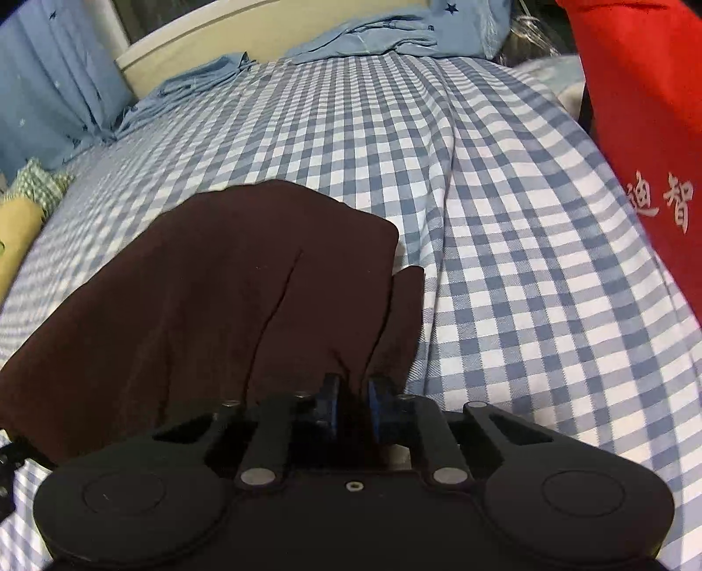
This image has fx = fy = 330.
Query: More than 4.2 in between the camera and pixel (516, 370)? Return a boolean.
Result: true
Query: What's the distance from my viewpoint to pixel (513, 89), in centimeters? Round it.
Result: 43
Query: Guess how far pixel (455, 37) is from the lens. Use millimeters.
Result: 584
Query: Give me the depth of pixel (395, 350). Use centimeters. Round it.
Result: 16
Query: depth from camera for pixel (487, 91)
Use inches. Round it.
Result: 17
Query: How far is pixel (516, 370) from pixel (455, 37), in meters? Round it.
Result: 0.81
